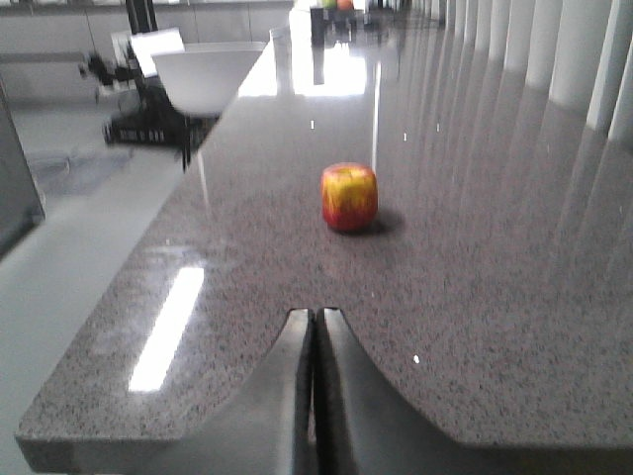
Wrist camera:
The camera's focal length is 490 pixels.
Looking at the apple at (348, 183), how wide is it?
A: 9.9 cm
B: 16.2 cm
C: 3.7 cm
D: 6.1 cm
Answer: D
